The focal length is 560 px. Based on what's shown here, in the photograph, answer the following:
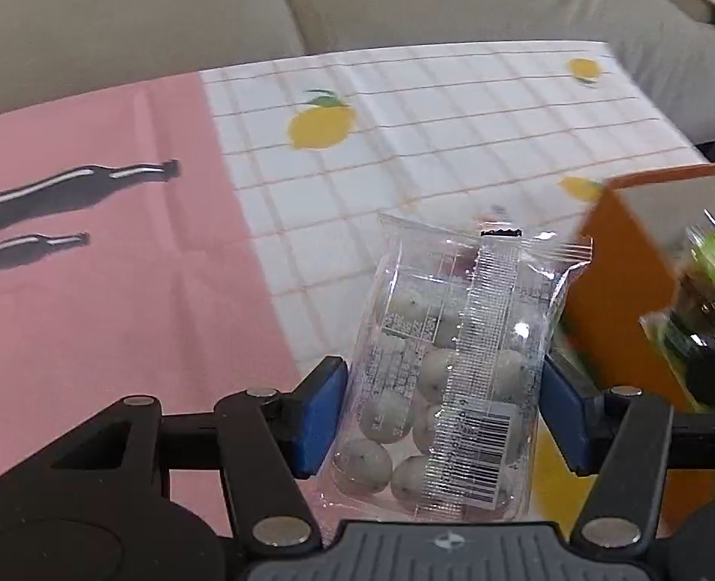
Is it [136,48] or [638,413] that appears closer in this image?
[638,413]

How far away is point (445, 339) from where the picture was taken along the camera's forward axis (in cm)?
14.3

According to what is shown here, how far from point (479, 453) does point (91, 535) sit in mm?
94

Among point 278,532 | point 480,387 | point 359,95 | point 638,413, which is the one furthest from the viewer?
point 359,95

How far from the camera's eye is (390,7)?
1.936 feet

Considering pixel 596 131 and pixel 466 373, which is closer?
pixel 466 373

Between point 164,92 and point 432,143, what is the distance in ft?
0.802

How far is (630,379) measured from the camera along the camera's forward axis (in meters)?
0.297

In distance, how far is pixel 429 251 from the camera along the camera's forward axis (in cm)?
15.8

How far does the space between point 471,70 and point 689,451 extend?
52.2 cm

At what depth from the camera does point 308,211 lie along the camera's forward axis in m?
0.398

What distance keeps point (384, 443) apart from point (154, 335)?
23.2cm

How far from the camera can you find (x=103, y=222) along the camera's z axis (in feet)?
1.209

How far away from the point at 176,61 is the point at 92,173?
0.167m

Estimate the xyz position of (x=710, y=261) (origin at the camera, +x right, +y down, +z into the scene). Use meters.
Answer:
(0.107, -0.007, 0.147)

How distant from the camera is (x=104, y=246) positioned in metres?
0.358

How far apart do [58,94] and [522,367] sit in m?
0.494

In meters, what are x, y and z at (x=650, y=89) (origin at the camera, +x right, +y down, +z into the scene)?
(0.464, -0.321, 0.768)

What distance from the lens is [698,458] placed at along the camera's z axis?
0.274 ft

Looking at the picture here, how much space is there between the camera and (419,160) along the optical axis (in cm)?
44.2

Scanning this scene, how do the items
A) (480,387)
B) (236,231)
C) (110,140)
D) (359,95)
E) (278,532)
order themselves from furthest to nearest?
(359,95) → (110,140) → (236,231) → (480,387) → (278,532)

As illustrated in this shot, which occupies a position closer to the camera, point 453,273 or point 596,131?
point 453,273

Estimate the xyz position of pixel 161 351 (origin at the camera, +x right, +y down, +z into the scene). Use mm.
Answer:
(-119, 38, 322)
